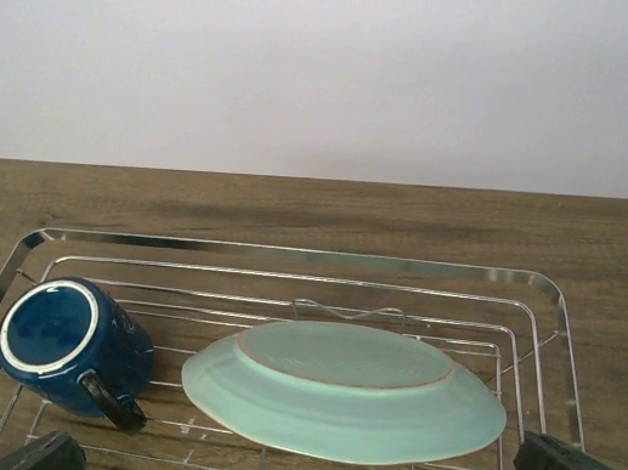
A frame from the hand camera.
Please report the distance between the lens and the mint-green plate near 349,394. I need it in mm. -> about 232 millimeters
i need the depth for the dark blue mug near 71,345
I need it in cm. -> about 32.0 centimeters
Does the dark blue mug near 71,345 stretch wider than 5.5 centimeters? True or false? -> true
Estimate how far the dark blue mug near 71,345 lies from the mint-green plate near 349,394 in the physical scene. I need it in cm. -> about 19.9 centimeters
